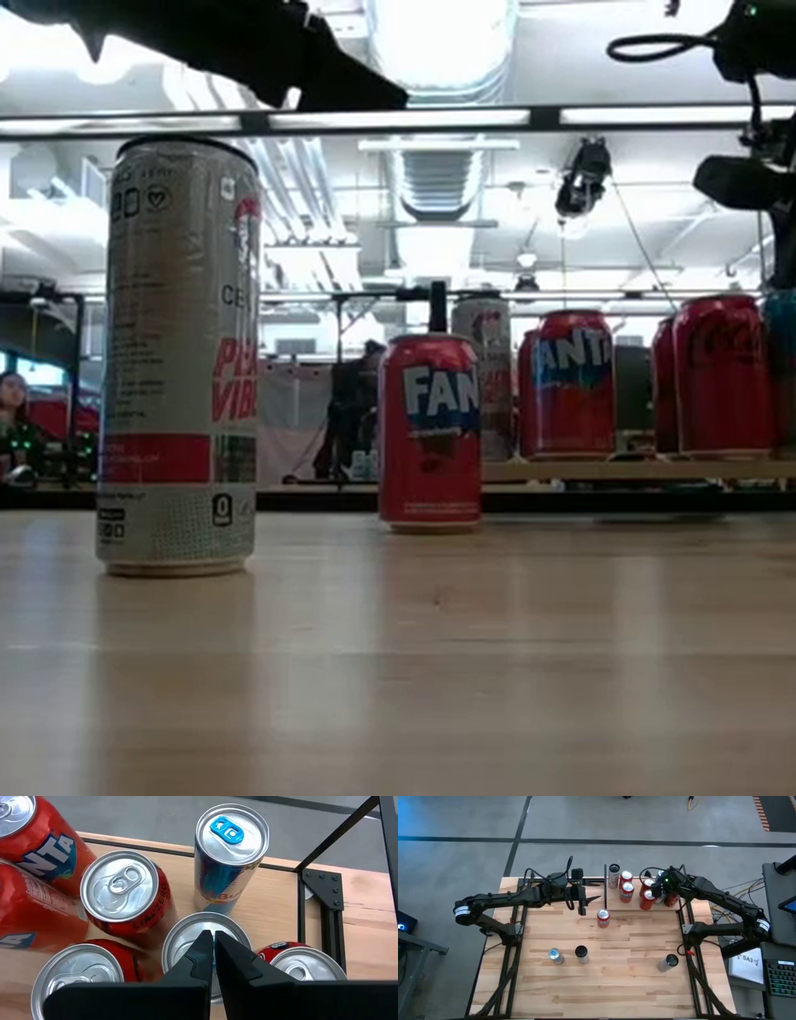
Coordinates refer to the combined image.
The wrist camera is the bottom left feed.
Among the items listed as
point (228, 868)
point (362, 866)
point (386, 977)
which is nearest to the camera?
point (228, 868)

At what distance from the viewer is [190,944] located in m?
0.117

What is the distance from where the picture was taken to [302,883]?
0.976 feet

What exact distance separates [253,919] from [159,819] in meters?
1.258

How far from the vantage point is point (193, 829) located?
4.294 feet

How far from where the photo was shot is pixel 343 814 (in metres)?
1.375

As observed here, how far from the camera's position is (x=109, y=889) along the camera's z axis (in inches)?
5.41

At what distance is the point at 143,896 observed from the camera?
0.136m

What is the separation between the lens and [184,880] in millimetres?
276

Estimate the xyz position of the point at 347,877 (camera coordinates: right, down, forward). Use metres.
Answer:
(0.244, -0.048, 0.328)

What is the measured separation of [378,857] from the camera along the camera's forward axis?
130.0 cm

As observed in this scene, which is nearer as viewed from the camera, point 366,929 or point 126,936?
point 126,936

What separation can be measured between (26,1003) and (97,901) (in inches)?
9.60

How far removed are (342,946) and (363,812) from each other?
180 millimetres

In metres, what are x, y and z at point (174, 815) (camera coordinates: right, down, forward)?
(-0.153, -0.602, 1.338)

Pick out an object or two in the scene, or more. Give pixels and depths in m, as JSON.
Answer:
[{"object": "blue-topped can", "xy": [230, 848], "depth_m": 0.136}]

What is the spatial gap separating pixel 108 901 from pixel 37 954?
181 millimetres

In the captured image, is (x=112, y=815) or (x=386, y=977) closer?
(x=386, y=977)
